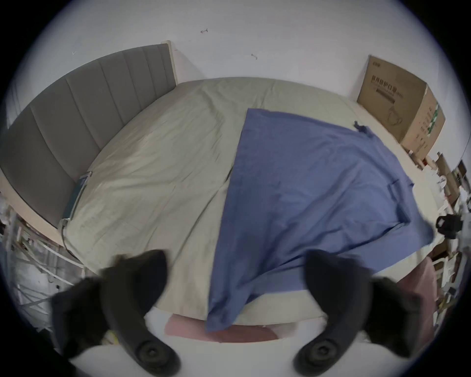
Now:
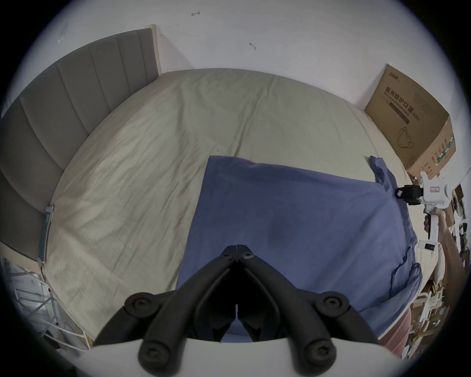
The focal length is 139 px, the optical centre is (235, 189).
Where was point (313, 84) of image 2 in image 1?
[308, 84]
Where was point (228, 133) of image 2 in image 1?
[248, 113]
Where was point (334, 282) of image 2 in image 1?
[344, 188]
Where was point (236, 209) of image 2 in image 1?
[263, 145]
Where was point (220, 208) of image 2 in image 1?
[253, 144]
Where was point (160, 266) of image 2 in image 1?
[213, 176]
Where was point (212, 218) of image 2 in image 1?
[248, 149]
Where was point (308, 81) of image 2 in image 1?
[304, 82]
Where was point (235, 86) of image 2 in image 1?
[246, 88]
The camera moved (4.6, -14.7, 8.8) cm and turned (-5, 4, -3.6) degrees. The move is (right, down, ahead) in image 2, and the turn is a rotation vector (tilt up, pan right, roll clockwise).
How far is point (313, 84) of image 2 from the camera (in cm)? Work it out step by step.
Match in image 1: (308, 84)
Lens distortion: too large to triangulate
Depth ≈ 63.7 cm
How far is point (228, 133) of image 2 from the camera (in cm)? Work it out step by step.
Match in image 1: (248, 113)
Lens distortion: too large to triangulate
Depth ≈ 28.1 cm
